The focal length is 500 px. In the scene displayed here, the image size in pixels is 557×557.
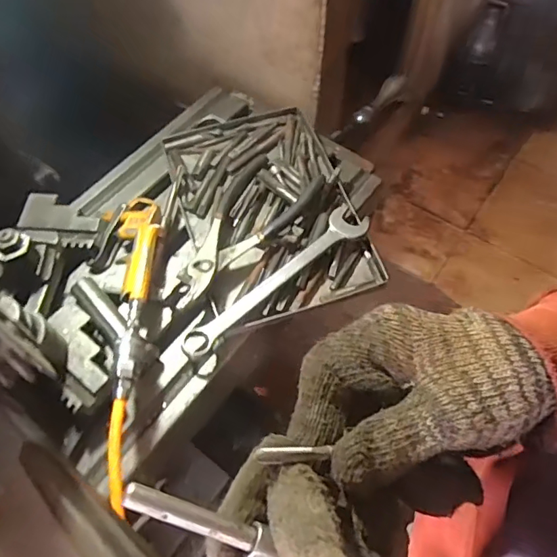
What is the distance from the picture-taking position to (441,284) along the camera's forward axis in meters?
1.461

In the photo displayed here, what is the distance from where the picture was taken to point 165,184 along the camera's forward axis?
1.762 feet

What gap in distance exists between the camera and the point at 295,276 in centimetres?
46.7

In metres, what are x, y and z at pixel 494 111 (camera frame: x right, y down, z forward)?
(0.775, -0.598, 1.780)

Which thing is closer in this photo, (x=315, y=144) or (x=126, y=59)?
(x=315, y=144)

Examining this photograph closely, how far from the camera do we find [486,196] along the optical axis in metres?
1.654

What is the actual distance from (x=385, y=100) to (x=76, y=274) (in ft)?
1.476

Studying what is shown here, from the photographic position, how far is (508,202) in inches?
64.07

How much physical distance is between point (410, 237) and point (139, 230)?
3.918 ft

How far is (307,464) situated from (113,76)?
1112 millimetres

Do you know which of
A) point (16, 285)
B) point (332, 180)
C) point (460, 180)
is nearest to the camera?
point (16, 285)

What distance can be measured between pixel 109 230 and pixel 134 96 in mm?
791

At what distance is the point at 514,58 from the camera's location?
1.785 meters

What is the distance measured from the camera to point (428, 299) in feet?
4.952

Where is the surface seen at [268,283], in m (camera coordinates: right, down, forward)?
(-0.009, 0.005, 0.457)

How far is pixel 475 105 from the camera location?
1780mm

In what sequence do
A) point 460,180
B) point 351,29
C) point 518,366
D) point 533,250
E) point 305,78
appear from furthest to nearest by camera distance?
point 351,29 > point 460,180 > point 533,250 > point 305,78 > point 518,366

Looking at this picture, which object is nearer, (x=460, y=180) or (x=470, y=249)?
(x=470, y=249)

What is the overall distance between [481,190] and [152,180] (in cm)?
141.4

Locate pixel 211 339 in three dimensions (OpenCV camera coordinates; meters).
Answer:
(-0.059, 0.053, 0.436)

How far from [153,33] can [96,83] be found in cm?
19.1

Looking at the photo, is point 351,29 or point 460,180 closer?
point 460,180

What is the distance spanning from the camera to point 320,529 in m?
0.215
